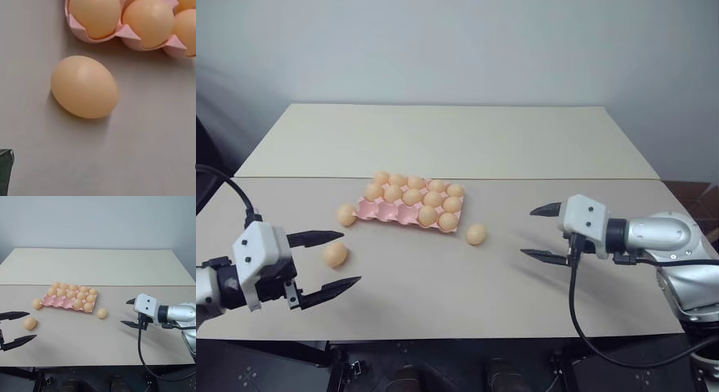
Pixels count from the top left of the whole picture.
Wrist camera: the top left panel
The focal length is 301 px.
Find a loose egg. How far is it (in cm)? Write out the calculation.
Position in the image: (85, 86)
Opposite edges: (56, 65), (112, 109)
Apparent size = √((112 - 56)² + (109 - 65)²) = 71 px
Physical size ≈ 4.7 cm
Distance from the camera = focal length · physical size / apparent size = 301 · 4.7 / 71 = 19.9 cm
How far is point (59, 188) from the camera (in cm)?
18.1
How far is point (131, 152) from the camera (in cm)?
21.0
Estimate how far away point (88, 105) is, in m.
0.19
